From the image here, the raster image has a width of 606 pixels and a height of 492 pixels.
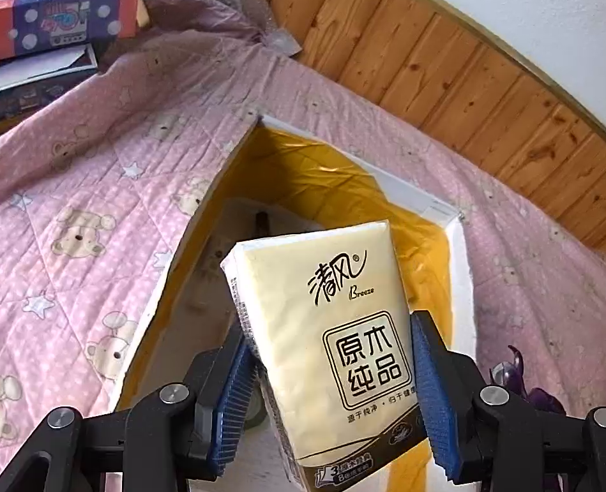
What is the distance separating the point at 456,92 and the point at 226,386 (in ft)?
2.253

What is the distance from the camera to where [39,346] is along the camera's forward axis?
26.4cm

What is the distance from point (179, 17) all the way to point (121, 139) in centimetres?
29.3

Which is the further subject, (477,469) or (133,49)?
(133,49)

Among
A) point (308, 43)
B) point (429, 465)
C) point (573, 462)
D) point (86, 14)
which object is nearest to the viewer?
point (573, 462)

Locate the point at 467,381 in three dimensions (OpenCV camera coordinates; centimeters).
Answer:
(3.8, 3.3, 8.4)

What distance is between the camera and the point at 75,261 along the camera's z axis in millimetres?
317

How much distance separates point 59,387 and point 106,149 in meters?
0.267

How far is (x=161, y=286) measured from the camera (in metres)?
0.217

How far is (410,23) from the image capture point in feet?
1.872

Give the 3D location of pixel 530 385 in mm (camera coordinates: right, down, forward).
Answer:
(292, 190, 432)

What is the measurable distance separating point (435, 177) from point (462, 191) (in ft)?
0.176

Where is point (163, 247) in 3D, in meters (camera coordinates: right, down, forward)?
(-0.135, 0.003, 0.366)

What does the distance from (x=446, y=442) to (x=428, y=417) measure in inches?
0.57

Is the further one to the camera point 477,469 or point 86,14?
point 86,14

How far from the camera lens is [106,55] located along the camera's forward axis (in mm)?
394

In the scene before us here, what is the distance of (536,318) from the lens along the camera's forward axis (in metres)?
0.501

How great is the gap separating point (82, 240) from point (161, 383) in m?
0.154

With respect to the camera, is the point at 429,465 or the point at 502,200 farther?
the point at 502,200

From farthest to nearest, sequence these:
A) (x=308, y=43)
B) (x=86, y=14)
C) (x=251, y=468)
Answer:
(x=308, y=43), (x=86, y=14), (x=251, y=468)

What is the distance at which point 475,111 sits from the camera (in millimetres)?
638

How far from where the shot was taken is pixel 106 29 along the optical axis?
37.4cm

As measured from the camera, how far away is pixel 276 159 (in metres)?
0.374
